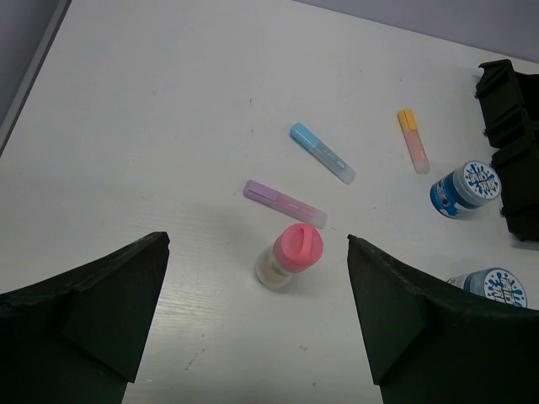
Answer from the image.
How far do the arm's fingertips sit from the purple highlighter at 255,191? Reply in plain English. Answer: 291 mm.
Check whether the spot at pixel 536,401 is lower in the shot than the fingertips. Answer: Yes.
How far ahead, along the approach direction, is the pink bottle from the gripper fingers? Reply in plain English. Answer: That'd be 78 mm.
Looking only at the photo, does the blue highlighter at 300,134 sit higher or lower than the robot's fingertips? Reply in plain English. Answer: The blue highlighter at 300,134 is higher in the photo.
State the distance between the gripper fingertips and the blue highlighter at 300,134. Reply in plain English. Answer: It's 363 mm.
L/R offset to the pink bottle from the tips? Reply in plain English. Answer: It's 31 mm to the right.
